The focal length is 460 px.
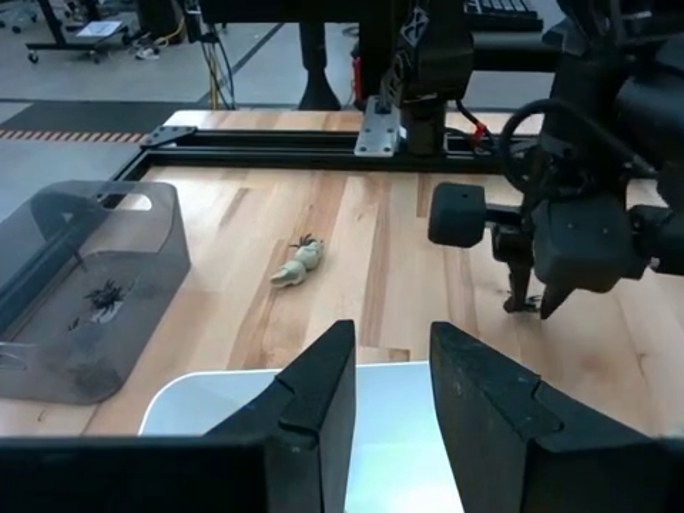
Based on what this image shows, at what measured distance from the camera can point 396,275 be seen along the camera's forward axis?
17.18 inches

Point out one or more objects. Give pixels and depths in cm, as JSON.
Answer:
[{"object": "white tray", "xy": [391, 415], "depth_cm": 28.8}]

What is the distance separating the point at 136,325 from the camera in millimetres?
371

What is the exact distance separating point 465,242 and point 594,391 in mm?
145

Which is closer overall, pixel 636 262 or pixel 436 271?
pixel 636 262

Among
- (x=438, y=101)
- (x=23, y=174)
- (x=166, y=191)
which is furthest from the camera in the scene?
(x=23, y=174)

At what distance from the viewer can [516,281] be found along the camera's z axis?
14.04 inches

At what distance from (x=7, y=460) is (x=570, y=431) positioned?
0.197ft

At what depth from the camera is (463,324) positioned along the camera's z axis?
38.6 cm

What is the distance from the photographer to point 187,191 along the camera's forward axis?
1.880ft

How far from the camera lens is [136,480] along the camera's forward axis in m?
0.035

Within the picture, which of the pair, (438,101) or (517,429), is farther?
(438,101)

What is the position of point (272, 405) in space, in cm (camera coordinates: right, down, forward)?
(-1.0, 2.1, 6.6)

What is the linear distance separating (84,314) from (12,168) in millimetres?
2606

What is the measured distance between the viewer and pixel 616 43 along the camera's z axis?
23.3cm

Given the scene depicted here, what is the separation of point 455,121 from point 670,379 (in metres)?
0.444

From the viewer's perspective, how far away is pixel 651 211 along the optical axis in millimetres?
306

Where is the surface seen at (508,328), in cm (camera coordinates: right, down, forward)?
(13.8, 6.0, 38.1)
